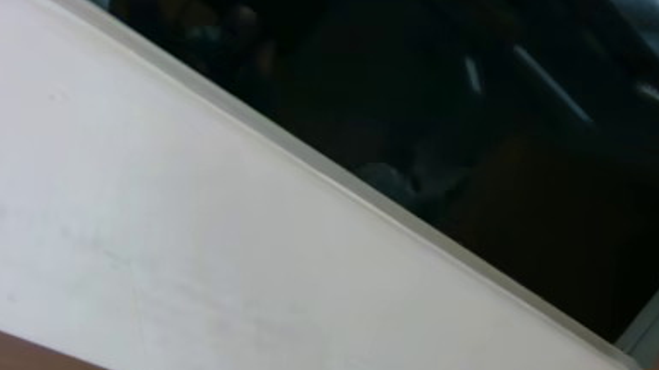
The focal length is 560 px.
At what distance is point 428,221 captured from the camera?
3.153 ft

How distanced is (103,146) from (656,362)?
102.1 cm

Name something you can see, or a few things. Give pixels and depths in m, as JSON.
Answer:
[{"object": "pale wall", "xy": [144, 242], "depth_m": 0.671}]

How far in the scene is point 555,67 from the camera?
3.208 ft

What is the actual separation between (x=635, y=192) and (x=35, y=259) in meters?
1.064

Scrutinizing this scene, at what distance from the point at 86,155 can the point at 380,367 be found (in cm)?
51.0

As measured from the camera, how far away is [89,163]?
631 mm

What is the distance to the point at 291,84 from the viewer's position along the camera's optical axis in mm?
853

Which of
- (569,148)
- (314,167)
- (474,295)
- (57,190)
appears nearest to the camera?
(57,190)

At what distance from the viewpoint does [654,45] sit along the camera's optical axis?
1037mm

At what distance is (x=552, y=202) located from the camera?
3.420 ft

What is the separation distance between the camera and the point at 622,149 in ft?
3.508

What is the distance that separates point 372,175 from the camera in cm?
92.0

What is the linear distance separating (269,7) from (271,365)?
0.509 m

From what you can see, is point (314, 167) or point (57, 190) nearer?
point (57, 190)

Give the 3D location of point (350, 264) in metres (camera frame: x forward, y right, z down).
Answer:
(0.768, 0.029, 0.111)

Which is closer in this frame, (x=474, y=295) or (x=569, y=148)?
(x=474, y=295)

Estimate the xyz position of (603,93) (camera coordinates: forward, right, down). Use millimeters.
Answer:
(1022, 509, -169)
